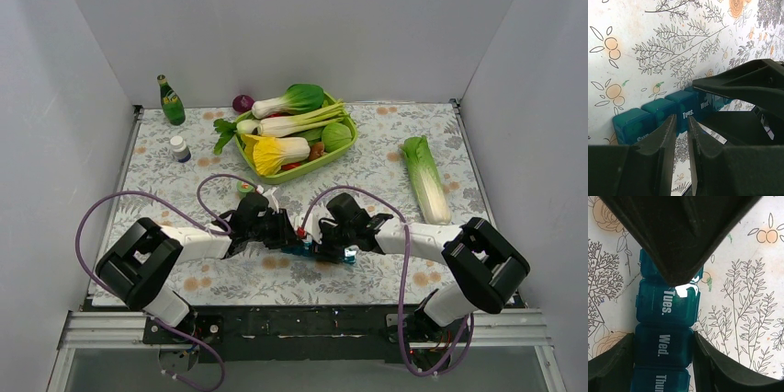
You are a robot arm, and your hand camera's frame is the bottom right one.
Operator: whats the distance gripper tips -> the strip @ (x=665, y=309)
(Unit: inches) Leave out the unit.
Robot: 1.1
